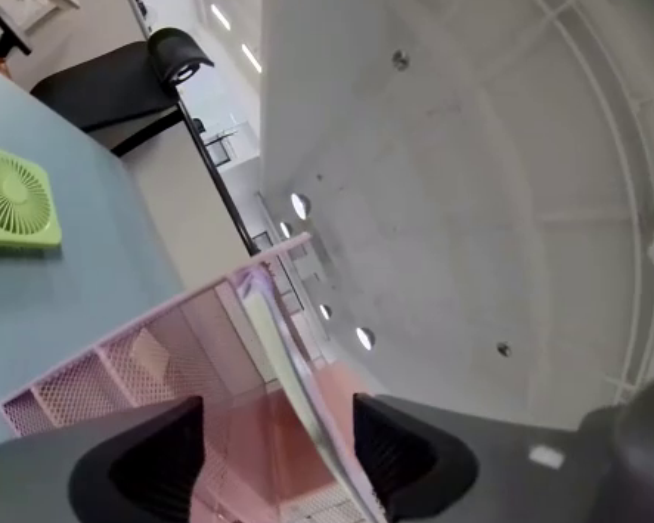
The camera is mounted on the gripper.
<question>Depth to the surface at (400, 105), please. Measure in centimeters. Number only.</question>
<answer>287.4</answer>
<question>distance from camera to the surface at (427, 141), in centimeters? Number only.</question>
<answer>286.8</answer>
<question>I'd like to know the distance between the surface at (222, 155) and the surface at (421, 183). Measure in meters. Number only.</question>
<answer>4.642</answer>
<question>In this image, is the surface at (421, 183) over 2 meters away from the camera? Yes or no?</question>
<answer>yes</answer>
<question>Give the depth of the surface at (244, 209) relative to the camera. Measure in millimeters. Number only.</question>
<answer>7021</answer>
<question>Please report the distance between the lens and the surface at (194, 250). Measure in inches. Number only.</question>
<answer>24.2</answer>
